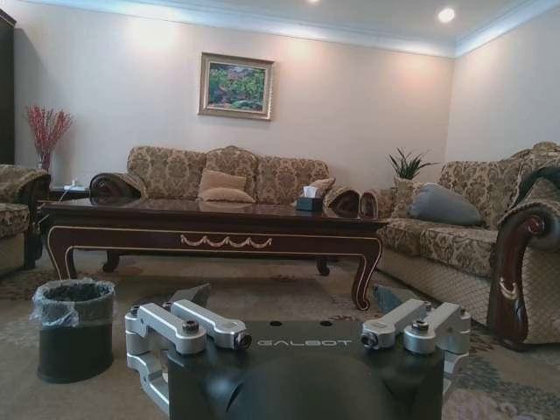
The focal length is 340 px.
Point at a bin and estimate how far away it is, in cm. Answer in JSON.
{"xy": [75, 328], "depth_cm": 107.0}
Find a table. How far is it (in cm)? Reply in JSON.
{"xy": [211, 226], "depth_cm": 170.9}
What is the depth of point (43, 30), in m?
3.39
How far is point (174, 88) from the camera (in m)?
3.64
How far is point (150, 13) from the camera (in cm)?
353.4
